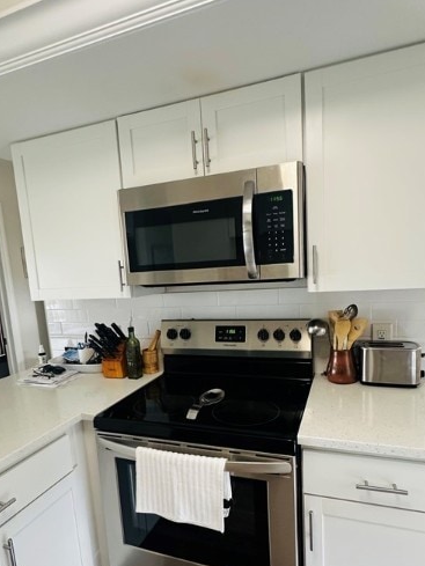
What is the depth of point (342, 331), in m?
1.590
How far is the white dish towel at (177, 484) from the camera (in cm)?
125.7
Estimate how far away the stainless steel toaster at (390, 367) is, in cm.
152.4
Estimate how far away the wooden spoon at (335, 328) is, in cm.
165.5
